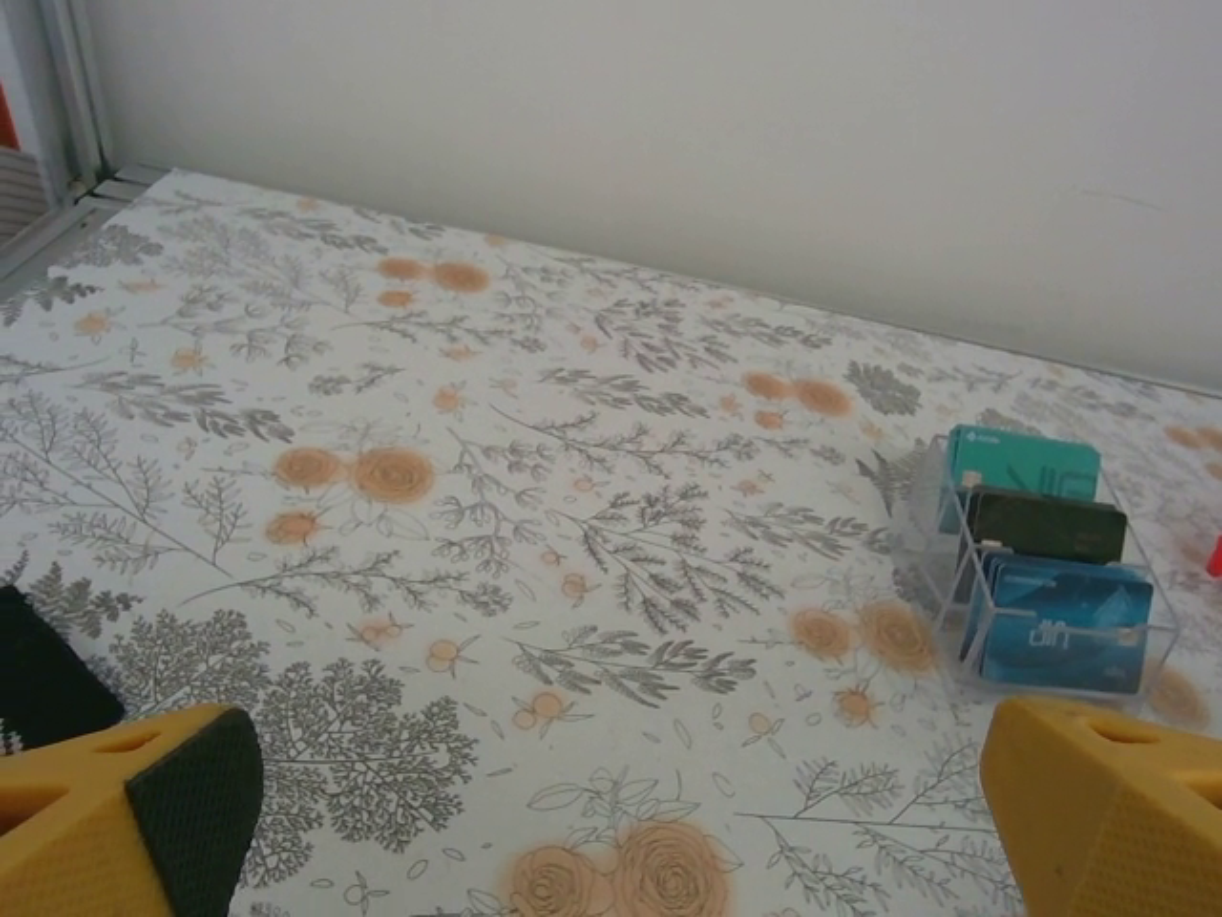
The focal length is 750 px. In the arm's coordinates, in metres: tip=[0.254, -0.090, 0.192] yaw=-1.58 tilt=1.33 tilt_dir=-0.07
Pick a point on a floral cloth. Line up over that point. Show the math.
Floral cloth: pixel (516, 524)
Going straight down, the gripper lands: below the picture
Error right in the picture ≈ -0.008 m
Error up in the picture ≈ 0.214 m
Picture right, in the arm's axes = (cos(yaw), sin(yaw)) = (cos(-1.58), sin(-1.58)) = (-0.009, -1.000)
Picture up, in the arm's axes = (-sin(yaw), cos(yaw)) = (1.000, -0.009)
Move = error right × picture right + error up × picture up = -0.008 × (-0.009, -1.000) + 0.214 × (1.000, -0.009) = (0.214, 0.006) m
Goal = tip + move = (0.254, -0.090) + (0.214, 0.006) = (0.468, -0.084) m
Length of the move = √(0.214² + 0.006²) = 0.214 m
Lined up before moving (within 0.02 m)? 0.214 ≥ 0.02, so no
